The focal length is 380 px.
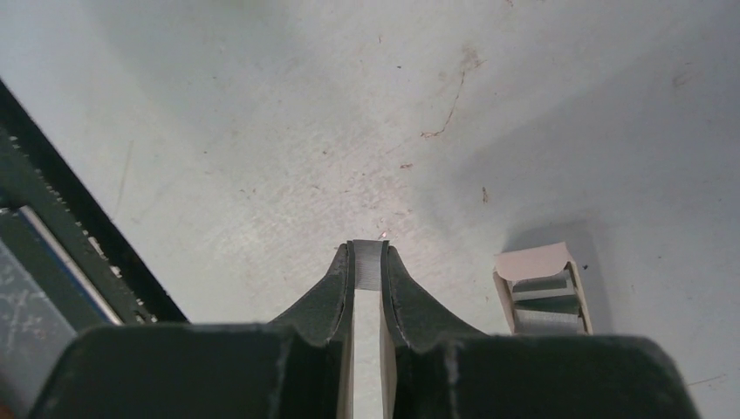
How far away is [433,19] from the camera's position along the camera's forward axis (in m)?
0.147

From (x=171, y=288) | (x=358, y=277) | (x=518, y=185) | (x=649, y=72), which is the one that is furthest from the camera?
(x=171, y=288)

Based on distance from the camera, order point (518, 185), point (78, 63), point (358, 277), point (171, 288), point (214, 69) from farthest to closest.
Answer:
point (171, 288)
point (78, 63)
point (214, 69)
point (518, 185)
point (358, 277)

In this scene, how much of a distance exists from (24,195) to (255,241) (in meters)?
0.230

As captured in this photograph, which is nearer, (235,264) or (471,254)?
(471,254)

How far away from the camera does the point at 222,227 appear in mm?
235

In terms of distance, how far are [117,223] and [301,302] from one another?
0.256m

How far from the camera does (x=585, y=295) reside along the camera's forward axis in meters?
0.165

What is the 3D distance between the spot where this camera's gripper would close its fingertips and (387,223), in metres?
0.042

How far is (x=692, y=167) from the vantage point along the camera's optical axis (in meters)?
0.133

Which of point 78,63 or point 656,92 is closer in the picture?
point 656,92

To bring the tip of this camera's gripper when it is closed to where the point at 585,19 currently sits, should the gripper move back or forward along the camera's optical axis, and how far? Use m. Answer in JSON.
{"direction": "back", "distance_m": 0.020}

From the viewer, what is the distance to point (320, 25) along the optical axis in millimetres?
165

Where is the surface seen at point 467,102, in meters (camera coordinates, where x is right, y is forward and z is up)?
(0.039, 0.154, 0.044)

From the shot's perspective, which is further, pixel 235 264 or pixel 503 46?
pixel 235 264

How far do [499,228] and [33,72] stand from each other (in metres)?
0.311

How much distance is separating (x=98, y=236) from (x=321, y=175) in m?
0.218

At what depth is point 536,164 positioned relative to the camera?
0.153 meters

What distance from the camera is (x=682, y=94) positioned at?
0.417ft

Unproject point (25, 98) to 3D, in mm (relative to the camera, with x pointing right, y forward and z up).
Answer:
(-245, 263, 78)

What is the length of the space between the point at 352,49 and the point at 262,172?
8.4cm

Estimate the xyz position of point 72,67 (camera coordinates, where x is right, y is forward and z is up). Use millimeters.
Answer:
(-188, 233, 89)

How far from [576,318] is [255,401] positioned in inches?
6.51

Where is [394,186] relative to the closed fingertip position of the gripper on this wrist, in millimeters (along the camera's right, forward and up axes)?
(12, 31, 28)

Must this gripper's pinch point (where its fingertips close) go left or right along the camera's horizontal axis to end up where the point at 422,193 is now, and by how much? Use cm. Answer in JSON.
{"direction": "right", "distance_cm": 2.5}

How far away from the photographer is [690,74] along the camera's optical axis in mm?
124

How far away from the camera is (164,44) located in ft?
0.657
